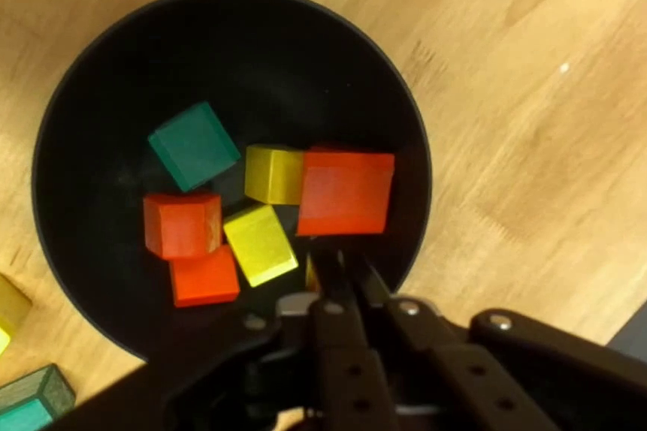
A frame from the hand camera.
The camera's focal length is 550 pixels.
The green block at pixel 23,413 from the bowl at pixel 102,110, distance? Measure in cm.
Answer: Around 16.2 cm.
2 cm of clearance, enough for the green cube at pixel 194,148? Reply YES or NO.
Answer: NO
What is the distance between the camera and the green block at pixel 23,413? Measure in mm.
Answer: Close to 288 mm.
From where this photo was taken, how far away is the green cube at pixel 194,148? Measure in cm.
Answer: 26.1 cm.
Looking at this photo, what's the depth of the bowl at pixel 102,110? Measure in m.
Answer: 0.251 m, roughly.
